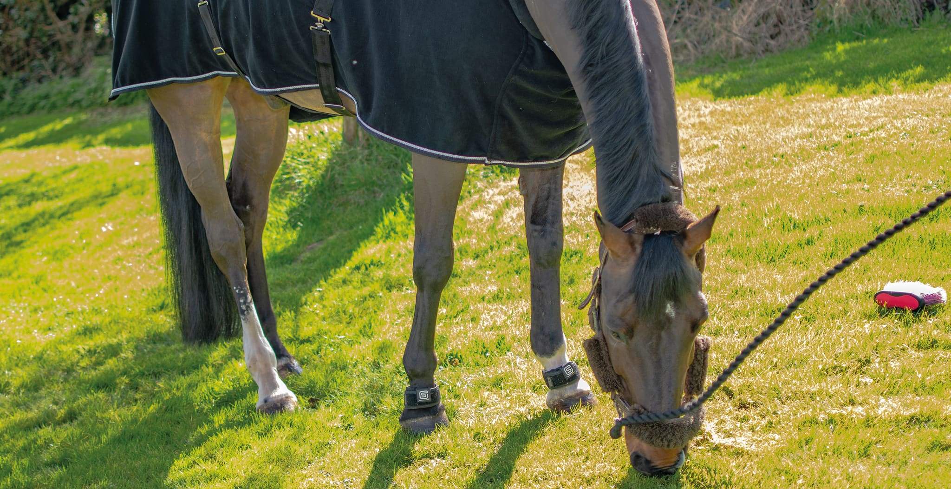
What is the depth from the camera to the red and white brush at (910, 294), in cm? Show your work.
Opposite edges: (874, 294), (946, 297)
Real size across the line of sight ≈ 32.4 cm
Size in pixels = sqrt((946 - 874)^2 + (297 - 294)^2) = 72 px
Focal length ≈ 720 px
Depth = focal length * real size / size in pixels = 720 * 32.4 / 72 = 324.0 cm
